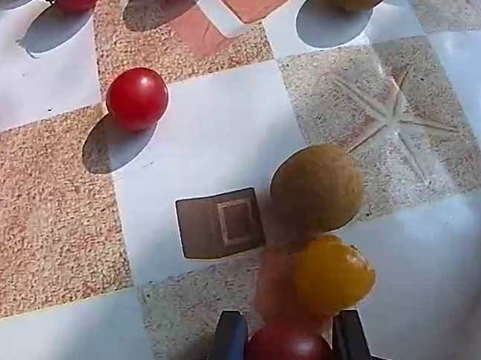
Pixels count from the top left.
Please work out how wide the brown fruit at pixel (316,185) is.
24 mm
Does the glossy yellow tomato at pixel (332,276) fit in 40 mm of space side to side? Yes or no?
Yes
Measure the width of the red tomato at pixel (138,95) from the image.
20 mm
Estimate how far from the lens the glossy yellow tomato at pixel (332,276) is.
120 mm
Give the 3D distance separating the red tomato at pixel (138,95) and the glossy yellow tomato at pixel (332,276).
79 mm
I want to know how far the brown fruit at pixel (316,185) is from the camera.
123 mm
